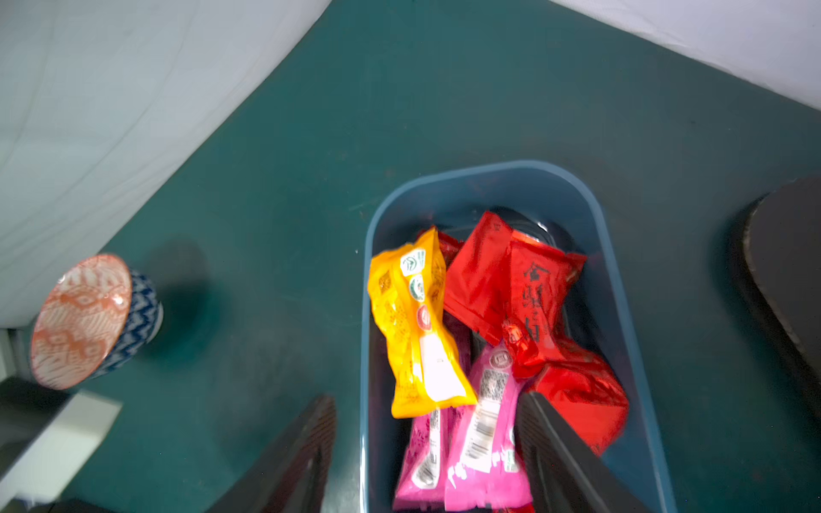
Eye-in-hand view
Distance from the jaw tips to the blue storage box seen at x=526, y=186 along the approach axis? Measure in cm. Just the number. 17.0
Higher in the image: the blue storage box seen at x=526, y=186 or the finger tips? the blue storage box seen at x=526, y=186
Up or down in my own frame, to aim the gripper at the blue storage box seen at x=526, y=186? up
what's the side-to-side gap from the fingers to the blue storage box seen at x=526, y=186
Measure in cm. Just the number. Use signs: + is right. 8.6
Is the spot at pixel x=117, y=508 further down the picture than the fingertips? yes
